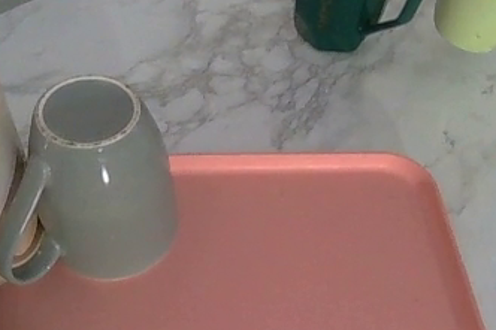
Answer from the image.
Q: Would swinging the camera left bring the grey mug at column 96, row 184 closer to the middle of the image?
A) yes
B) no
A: A
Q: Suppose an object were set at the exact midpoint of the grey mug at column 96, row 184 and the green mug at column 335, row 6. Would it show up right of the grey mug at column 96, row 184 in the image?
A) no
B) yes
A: B
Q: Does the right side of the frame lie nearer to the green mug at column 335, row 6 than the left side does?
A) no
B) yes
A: B
